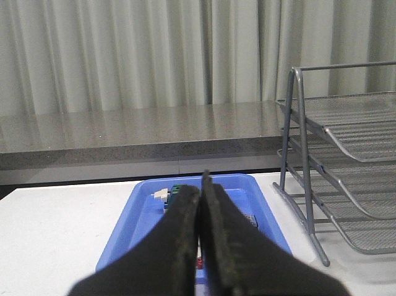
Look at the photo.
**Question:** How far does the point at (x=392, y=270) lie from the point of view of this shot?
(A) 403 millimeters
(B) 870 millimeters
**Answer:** A

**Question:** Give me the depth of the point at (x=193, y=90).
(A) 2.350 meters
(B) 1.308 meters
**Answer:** B

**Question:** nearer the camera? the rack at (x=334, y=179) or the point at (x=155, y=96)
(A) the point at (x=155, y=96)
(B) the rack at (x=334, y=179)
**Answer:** B

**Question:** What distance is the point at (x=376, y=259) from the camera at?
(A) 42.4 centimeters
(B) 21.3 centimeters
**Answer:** A

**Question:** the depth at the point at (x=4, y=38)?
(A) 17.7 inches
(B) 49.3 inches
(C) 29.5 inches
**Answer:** B

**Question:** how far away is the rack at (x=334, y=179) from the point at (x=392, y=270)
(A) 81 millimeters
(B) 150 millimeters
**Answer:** B

